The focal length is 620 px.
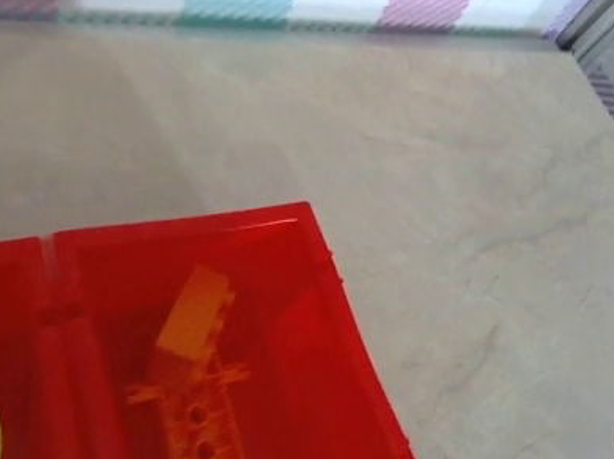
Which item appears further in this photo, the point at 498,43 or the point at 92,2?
the point at 498,43

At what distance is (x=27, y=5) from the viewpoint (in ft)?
1.31

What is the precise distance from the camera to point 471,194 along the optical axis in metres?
0.46

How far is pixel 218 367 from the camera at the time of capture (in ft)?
0.99

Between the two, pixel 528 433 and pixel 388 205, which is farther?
pixel 388 205

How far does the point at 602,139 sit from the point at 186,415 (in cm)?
45.3

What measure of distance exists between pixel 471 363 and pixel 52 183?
10.60 inches

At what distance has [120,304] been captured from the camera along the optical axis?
29.6 cm

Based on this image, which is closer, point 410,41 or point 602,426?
point 602,426

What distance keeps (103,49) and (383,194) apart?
21.2 centimetres

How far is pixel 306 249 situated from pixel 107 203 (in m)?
0.13

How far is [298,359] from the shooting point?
0.31 m

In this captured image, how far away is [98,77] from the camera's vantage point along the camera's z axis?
38.7cm

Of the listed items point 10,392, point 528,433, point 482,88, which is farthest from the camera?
point 482,88

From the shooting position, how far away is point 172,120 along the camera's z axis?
39.2cm

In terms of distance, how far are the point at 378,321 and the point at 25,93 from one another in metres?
0.25

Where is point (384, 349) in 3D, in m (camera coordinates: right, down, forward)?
(0.045, 0.070, 0.369)

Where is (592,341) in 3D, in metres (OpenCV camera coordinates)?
(0.197, 0.077, 0.432)

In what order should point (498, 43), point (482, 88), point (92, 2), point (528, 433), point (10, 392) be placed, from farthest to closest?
point (498, 43), point (482, 88), point (92, 2), point (528, 433), point (10, 392)

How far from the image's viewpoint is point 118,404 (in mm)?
284

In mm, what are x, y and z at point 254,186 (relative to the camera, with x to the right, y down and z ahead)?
(-33, -28, 390)

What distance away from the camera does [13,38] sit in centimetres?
37.9

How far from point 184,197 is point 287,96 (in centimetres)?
11.9
